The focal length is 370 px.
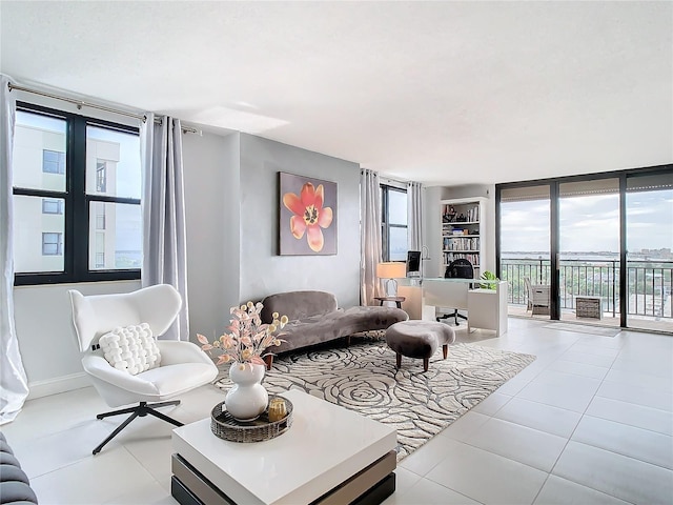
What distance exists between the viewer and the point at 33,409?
9.22 ft

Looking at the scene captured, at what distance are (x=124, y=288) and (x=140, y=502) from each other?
7.48ft

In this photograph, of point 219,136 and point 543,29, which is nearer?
point 543,29

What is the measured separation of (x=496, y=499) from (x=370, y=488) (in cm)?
63

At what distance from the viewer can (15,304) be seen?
118 inches

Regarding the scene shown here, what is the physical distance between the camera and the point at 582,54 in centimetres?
240

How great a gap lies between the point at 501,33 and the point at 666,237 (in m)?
5.43

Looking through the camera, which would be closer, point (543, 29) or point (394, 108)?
point (543, 29)

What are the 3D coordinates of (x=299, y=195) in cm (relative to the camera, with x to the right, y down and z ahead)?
(-48, -74, 473)

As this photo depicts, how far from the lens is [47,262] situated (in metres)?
3.20

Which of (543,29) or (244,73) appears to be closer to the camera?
(543,29)

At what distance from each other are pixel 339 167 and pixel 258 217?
64.6 inches

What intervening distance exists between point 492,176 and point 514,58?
4.27m

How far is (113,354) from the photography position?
2523mm

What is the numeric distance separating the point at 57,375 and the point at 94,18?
9.23 ft

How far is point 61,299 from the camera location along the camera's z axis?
127 inches

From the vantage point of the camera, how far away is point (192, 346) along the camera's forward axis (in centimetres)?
285

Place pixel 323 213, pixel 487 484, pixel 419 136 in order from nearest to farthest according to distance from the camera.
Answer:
pixel 487 484 → pixel 419 136 → pixel 323 213

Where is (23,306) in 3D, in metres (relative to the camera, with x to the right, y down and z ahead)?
(-2.57, 0.45, 3.02)

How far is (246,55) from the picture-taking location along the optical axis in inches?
95.9

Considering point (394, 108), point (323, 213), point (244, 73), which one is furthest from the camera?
point (323, 213)

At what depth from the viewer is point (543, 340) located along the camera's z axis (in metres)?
4.95

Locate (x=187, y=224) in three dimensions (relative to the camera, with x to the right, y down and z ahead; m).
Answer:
(-1.63, -0.30, 4.02)
